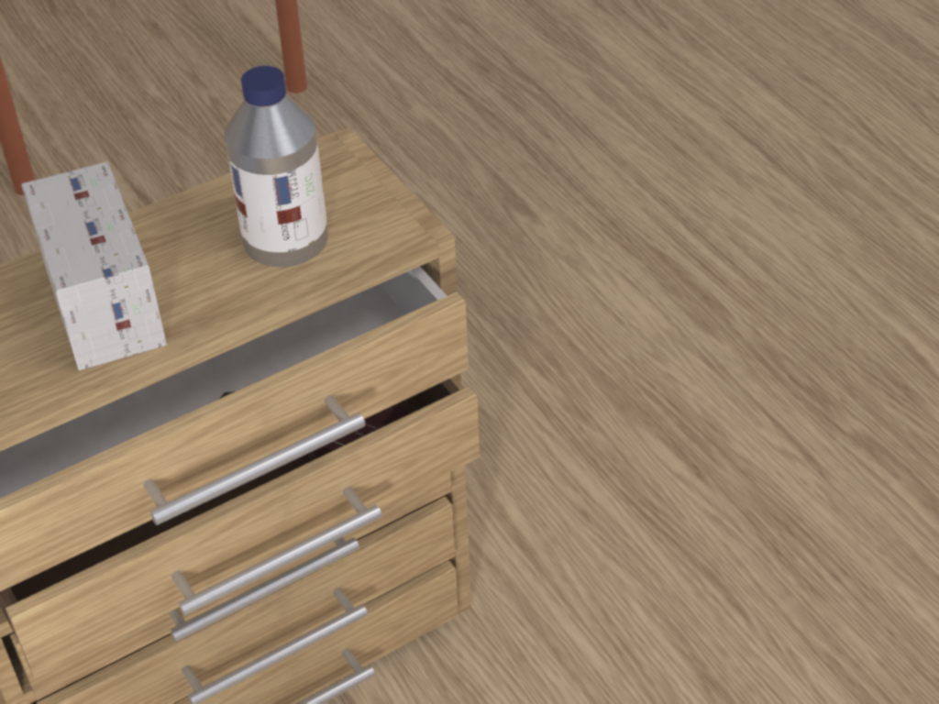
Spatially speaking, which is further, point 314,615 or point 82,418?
point 314,615

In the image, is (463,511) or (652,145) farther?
(652,145)

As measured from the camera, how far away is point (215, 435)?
1.140 metres

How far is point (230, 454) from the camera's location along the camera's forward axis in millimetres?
1160

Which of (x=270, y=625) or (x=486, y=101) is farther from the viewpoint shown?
(x=486, y=101)

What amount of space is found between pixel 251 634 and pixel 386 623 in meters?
0.150

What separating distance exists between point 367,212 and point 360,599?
0.373 meters

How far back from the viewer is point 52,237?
1119 mm

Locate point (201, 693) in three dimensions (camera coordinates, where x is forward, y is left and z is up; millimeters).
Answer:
(1327, 219, -279)

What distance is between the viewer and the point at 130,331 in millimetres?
1129

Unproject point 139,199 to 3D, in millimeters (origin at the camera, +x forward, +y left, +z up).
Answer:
(2004, 406, 188)

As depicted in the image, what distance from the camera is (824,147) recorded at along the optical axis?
2039 millimetres

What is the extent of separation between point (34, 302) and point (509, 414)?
0.665 metres

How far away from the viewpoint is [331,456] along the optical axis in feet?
3.991

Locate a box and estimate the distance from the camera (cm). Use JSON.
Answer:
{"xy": [94, 265], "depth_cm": 109.8}

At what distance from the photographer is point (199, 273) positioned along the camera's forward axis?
1203 mm

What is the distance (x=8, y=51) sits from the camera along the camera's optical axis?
2.234 m

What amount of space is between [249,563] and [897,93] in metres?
1.243
